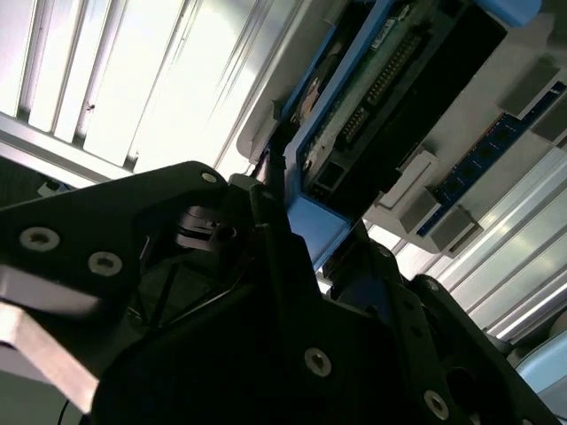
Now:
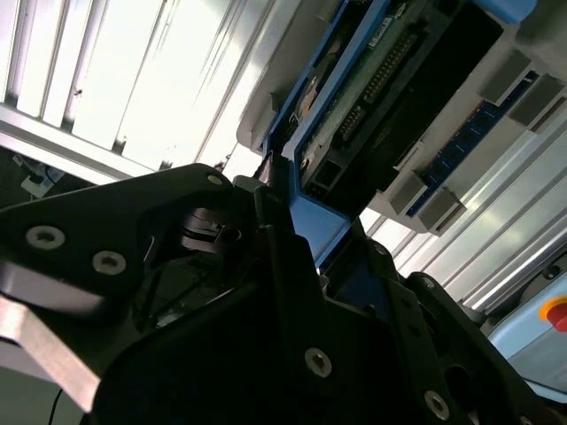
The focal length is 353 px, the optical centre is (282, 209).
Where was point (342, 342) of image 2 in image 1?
on the gripper
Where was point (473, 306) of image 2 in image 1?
[498, 335]
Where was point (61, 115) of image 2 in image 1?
[73, 130]
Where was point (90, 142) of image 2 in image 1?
[101, 158]
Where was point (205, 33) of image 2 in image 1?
[222, 48]
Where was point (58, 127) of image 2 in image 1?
[70, 143]
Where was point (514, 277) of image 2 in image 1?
[543, 306]
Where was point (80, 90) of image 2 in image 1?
[92, 105]
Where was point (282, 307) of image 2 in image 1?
on the gripper
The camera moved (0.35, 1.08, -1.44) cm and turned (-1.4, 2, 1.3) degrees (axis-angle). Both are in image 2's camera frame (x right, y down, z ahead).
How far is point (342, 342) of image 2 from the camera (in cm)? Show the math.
In image 1: it moves with the camera, so can't triangulate
Depth by eye: about 8.1 cm
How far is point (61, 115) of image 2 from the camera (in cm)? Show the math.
In image 1: (73, 130)
Lens distortion: small
Without the rotation = (73, 130) rotated by (1.4, -2, -1.3) degrees = (53, 124)
Disparity in y = 124 - 115 = 9 px, too small to triangulate
Depth by eye: about 27.0 cm
